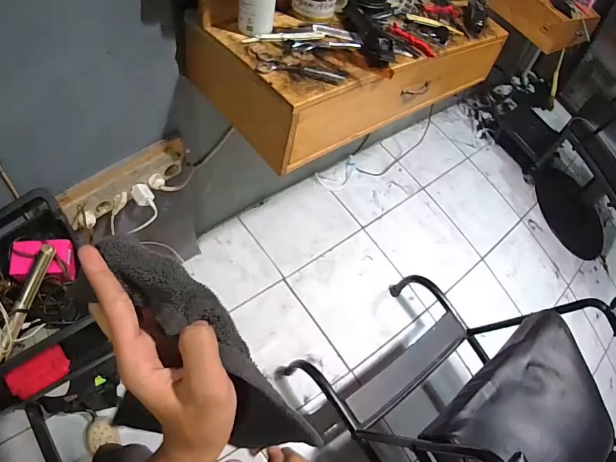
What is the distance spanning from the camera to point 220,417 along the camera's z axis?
222mm

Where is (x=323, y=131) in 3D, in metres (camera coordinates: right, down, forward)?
(0.035, -0.183, 0.771)

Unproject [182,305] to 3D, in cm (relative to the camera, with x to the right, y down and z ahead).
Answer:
(-7.5, 4.4, 24.3)

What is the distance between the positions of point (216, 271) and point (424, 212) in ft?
2.943

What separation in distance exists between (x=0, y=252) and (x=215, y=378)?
75.8 cm

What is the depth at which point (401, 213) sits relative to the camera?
1732 millimetres

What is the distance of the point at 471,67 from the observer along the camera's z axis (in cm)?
99.1

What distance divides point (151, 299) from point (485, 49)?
40.72 inches

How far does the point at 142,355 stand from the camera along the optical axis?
220mm

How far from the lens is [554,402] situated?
2.708ft

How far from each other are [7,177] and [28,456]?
94.8 cm

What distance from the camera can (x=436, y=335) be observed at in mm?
1265

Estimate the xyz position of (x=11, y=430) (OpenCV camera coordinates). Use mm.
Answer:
(-934, 649, 1014)

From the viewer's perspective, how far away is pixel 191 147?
3.404ft

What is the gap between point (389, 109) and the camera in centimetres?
87.8

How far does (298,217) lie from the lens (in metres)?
1.628
